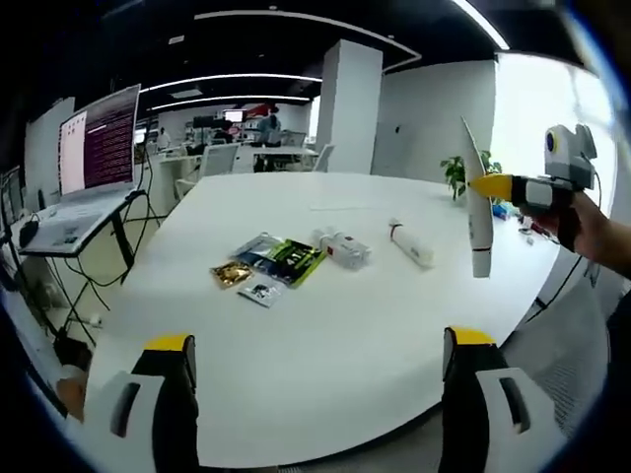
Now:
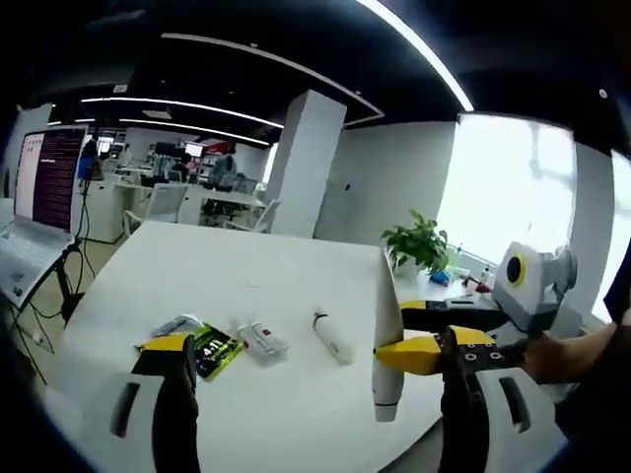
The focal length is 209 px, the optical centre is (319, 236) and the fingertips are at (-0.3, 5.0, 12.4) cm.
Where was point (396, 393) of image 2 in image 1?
[489, 237]
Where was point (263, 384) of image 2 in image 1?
[352, 286]
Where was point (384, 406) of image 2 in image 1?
[480, 251]
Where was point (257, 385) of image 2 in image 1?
[346, 287]
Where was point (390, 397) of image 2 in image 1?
[485, 240]
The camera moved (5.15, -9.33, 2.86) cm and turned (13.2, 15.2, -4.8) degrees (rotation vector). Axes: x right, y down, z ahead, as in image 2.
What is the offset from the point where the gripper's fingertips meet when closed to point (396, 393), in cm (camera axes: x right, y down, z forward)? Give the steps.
Same point in image 1: (489, 237)
Lens distortion: too large to triangulate
Depth by eye ≈ 13.8 cm
Right of the camera ≈ 6.9 cm
Down from the camera ≈ 14.1 cm
From the fingertips = (right, down, depth) - fingertips = (6.9, 14.1, 13.8) - (-0.3, 5.0, 12.4) = (7.2, 9.1, 1.4) cm
Between the fingers? no
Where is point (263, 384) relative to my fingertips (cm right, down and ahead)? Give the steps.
Same point in image 1: (352, 286)
Lens distortion: too large to triangulate
Depth by eye ≈ 27.7 cm
Right of the camera ≈ -9.4 cm
Down from the camera ≈ 25.0 cm
From the fingertips = (right, down, depth) - fingertips = (-9.4, 25.0, 27.7) - (-0.3, 5.0, 12.4) = (-9.1, 20.0, 15.3) cm
Between the fingers? no
